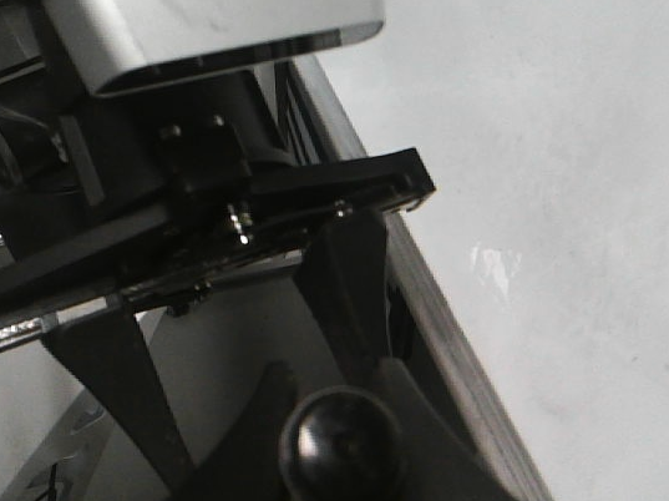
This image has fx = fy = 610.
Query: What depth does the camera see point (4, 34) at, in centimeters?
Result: ~34.5 cm
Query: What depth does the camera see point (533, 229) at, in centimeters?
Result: ~31.1 cm
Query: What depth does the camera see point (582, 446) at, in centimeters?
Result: ~25.8 cm
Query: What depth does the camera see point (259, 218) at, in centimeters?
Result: ~18.7 cm
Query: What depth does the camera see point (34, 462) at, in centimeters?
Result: ~44.4 cm
